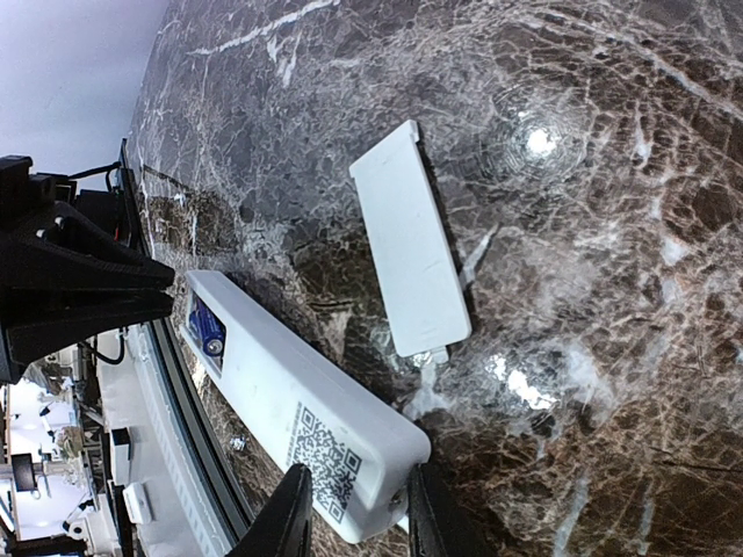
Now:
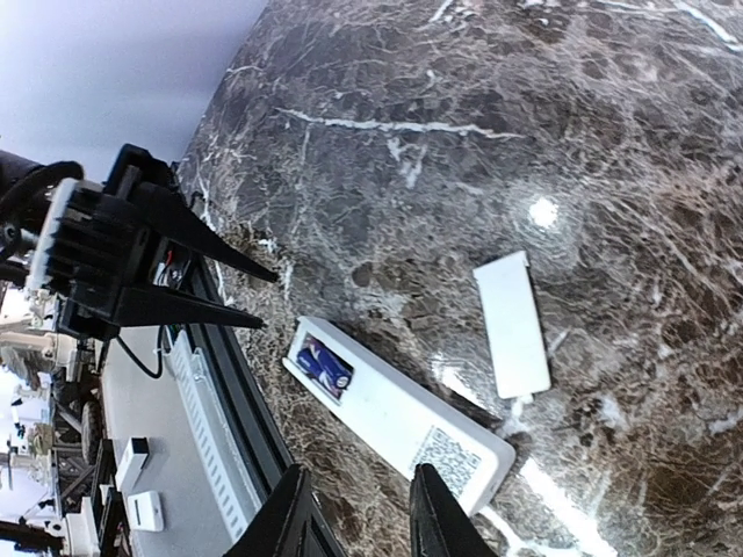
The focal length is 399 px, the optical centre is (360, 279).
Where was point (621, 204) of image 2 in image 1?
[551, 14]
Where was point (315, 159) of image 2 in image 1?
[211, 92]
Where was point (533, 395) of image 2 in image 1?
[448, 348]
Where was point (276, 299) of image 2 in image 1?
[188, 258]
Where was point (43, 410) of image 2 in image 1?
[70, 413]
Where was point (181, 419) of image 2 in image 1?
[143, 404]
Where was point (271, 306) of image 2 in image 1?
[185, 267]
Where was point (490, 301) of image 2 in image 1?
[368, 206]
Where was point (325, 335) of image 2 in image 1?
[204, 290]
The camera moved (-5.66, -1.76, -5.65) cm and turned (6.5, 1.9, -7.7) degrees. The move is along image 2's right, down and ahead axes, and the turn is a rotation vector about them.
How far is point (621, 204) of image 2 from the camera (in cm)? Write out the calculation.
Same point in image 1: (551, 14)
Lens distortion: too large to triangulate
Estimated depth: about 13.8 cm
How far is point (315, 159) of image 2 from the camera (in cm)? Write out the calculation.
Same point in image 1: (211, 92)
Lens distortion: too large to triangulate
Estimated depth: about 30.2 cm
